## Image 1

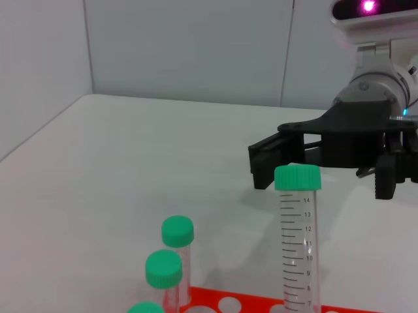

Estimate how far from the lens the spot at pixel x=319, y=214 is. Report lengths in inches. 18
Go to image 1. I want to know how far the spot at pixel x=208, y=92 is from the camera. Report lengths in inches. 30
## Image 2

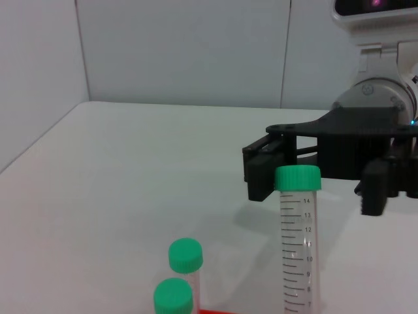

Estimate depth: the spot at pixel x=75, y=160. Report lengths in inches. 22
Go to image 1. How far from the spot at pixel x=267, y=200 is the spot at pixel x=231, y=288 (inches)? 6
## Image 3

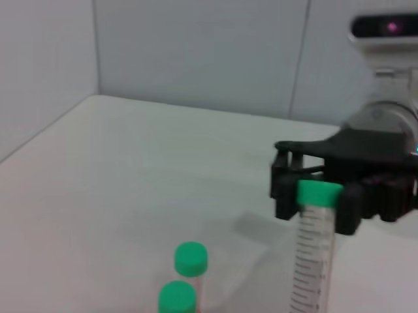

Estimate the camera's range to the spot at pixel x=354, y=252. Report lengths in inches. 18
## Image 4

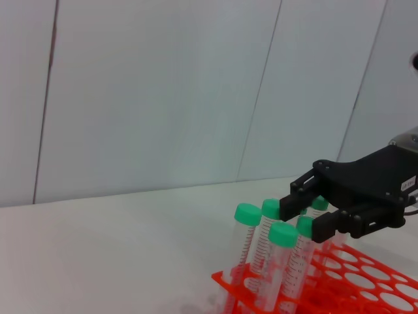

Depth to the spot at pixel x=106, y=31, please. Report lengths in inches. 19
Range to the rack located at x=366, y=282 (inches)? 16
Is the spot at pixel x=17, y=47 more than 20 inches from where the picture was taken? no
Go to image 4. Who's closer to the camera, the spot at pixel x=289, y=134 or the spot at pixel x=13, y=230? spot at pixel x=13, y=230
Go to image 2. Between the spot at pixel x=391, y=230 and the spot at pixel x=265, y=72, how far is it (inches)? 15
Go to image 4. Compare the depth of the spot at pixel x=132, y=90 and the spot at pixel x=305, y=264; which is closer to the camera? spot at pixel x=305, y=264
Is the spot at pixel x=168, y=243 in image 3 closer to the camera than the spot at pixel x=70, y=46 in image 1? yes
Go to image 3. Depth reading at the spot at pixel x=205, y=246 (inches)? 17
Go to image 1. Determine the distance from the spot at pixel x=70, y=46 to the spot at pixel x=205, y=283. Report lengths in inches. 19
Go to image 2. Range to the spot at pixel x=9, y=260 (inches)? 16
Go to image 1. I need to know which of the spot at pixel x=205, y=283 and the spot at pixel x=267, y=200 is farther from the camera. spot at pixel x=267, y=200
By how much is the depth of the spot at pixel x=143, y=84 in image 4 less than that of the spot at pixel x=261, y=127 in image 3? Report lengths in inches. 6
